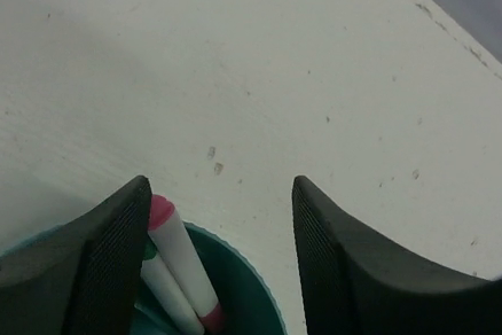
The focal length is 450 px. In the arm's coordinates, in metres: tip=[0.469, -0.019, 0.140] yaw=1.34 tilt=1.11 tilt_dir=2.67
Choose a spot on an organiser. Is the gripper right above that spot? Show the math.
Organiser: pixel (271, 322)
Spot straight below the gripper: (127, 219)
Gap right in the picture ≈ 0.045 m
Gap up in the picture ≈ -0.046 m
Picture right, in the arm's axes = (cos(yaw), sin(yaw)) = (cos(1.34), sin(1.34)) = (0.229, 0.973)
Picture up, in the arm's axes = (-sin(yaw), cos(yaw)) = (-0.973, 0.229)
Move = gap right × picture right + gap up × picture up = 0.045 × (0.229, 0.973) + (-0.046) × (-0.973, 0.229) = (0.055, 0.033) m
Goal = tip + move = (0.469, -0.019) + (0.055, 0.033) = (0.524, 0.014) m
Distance to move = √(0.055² + 0.033²) = 0.064 m
Lined up (within 0.02 m)? 0.064 ≥ 0.02, so no
